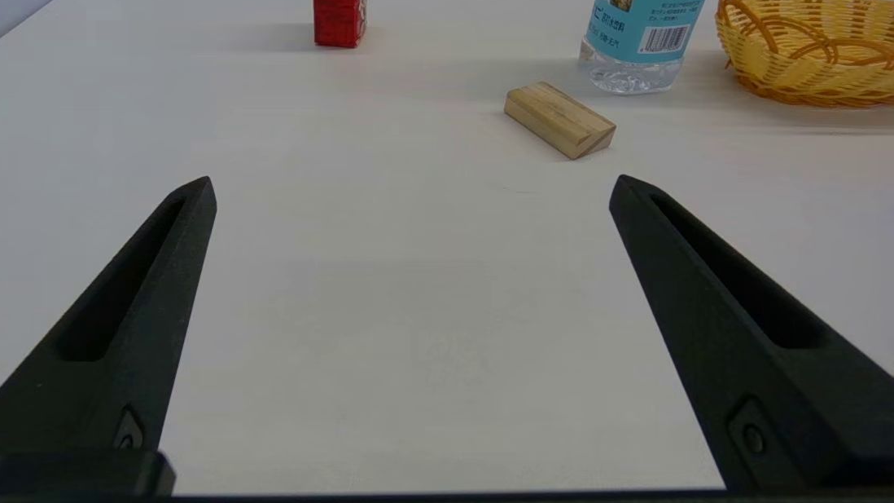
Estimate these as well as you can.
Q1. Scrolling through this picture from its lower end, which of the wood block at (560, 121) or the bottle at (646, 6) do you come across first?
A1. the wood block

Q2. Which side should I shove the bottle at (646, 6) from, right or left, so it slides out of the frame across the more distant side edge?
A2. right

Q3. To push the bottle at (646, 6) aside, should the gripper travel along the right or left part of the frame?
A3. right

